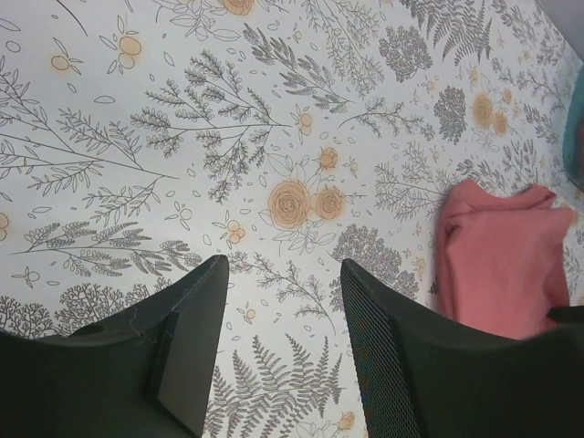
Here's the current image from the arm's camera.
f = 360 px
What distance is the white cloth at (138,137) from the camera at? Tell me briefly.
Estimated at 23.2 cm.
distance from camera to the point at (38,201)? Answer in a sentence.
That's 20.7 cm.
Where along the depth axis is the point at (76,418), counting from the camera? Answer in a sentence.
The point at (76,418) sits about 5.0 cm away.
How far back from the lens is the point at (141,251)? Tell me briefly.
Around 23.8 cm.
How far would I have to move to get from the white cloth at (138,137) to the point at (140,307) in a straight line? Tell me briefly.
roughly 17.1 cm
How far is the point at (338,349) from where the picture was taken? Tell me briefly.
33.3 cm from the camera.
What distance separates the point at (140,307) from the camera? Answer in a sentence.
I'd say 9.1 cm.
